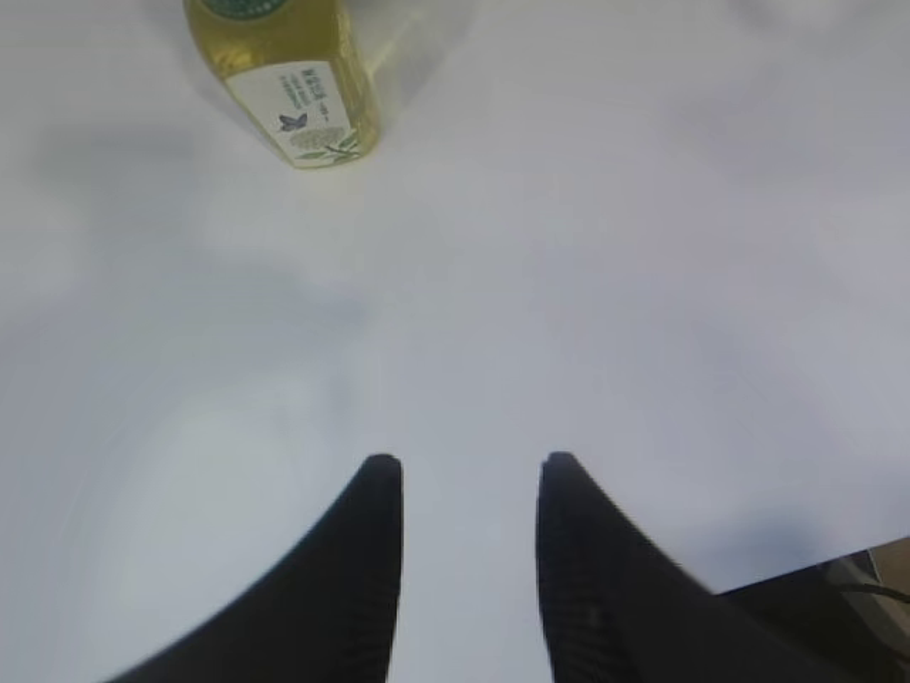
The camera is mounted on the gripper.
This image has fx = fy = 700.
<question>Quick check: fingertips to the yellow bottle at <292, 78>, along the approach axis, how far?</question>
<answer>That'd be 21.6 cm.</answer>
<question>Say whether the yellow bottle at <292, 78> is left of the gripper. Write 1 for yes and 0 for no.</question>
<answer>1</answer>
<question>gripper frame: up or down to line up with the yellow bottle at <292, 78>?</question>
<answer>The gripper should go up.</answer>
